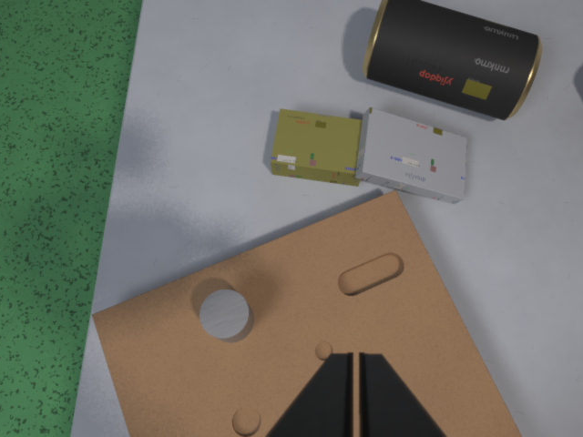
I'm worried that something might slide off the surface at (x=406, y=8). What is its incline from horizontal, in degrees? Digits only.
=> 8
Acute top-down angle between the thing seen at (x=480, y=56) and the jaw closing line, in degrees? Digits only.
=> 17
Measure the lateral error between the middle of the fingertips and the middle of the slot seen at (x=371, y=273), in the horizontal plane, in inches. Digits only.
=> 3.0
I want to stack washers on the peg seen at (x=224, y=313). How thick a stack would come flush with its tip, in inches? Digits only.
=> 1.4
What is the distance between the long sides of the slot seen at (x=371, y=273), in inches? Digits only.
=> 0.7
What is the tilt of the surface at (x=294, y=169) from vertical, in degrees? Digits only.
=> 1
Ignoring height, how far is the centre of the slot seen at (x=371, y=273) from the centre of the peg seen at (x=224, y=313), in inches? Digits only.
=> 3.8
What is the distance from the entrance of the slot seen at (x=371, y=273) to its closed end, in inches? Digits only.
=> 0.3
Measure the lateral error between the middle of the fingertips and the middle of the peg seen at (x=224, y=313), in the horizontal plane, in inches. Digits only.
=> 2.7
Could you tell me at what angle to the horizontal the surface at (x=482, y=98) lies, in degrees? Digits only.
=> 78
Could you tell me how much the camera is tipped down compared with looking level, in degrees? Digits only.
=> 72
